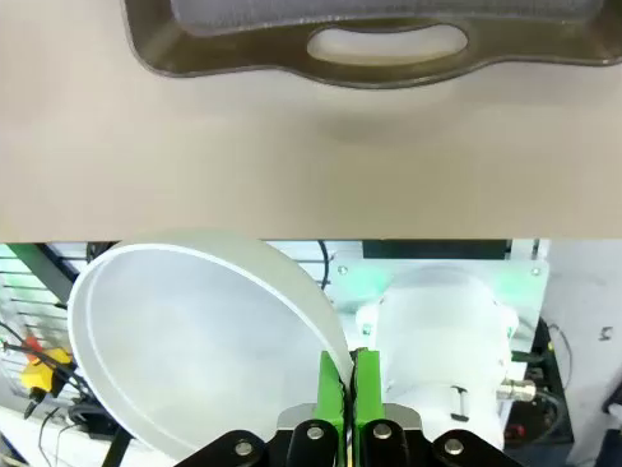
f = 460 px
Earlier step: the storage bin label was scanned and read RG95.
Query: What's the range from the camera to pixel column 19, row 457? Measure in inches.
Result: 97.1 inches.
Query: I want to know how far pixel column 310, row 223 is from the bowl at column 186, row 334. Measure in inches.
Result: 6.1 inches.
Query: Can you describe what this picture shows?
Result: A gripper with bright green fingertips holds a white bowl by its rim near the edge of a beige surface, with a brown tray on it and robot equipment and cables beyond.
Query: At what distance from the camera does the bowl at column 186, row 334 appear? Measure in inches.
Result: 7.0 inches.
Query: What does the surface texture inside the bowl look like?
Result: Smooth and plain
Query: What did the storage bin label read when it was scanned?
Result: The storage bin label read RG95.
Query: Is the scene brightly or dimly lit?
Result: Brightly lit
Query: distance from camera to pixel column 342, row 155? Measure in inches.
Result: 11.2 inches.
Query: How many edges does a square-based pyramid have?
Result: A square-based pyramid has eight edges.
